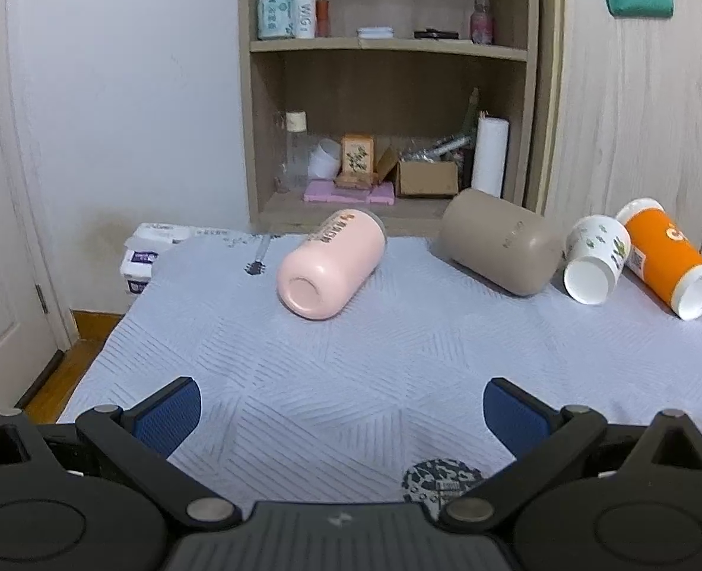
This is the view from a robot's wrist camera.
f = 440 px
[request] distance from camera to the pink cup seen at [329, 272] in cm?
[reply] ~32.7cm.
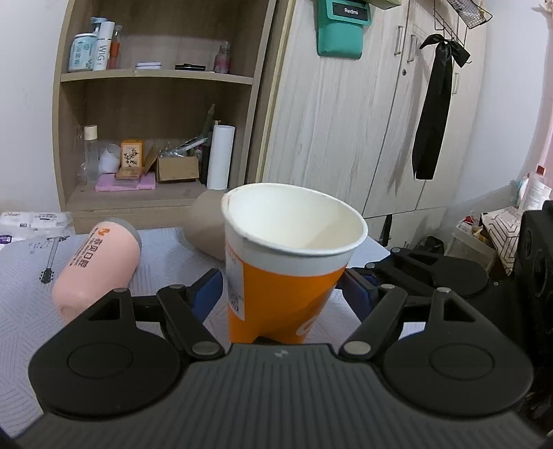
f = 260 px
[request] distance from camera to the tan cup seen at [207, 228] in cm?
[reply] ~26.9cm.
